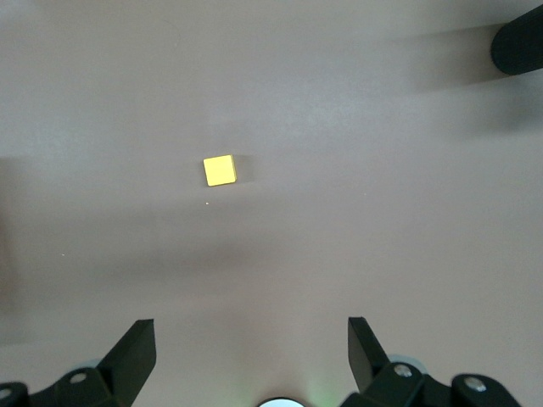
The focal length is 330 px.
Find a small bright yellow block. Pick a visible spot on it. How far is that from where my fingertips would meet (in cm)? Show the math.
Where the fingertips would meet: pixel (252, 324), depth ≈ 16.4 cm
Small bright yellow block: pixel (219, 167), depth ≈ 58.8 cm
Ahead = object depth − fingertip depth = 58.8 − 16.4 = 42.4 cm
Right of the fingertips ≈ -8.6 cm
Down from the fingertips ≈ -12.7 cm
Straight-line distance = √(ahead² + right² + down²) = √(42.4² + (-8.6)² + (-12.7)²) = 45.1 cm
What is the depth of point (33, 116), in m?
0.622
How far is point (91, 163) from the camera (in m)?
0.638
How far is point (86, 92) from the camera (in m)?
0.615
